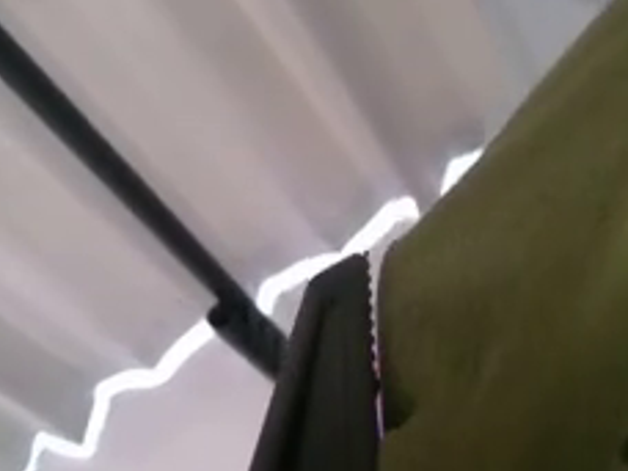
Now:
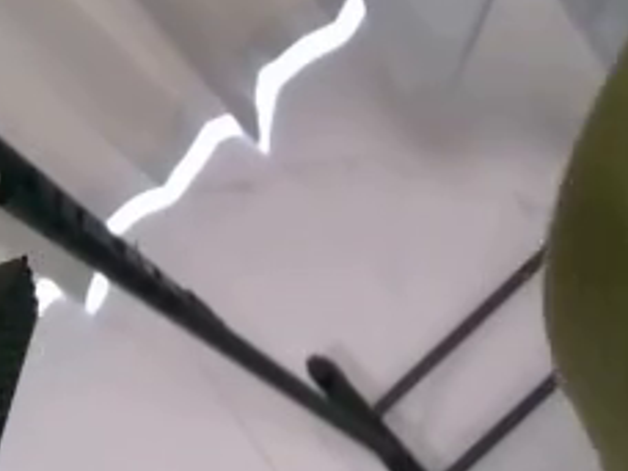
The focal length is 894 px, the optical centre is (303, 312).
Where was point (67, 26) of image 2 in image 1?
[279, 100]
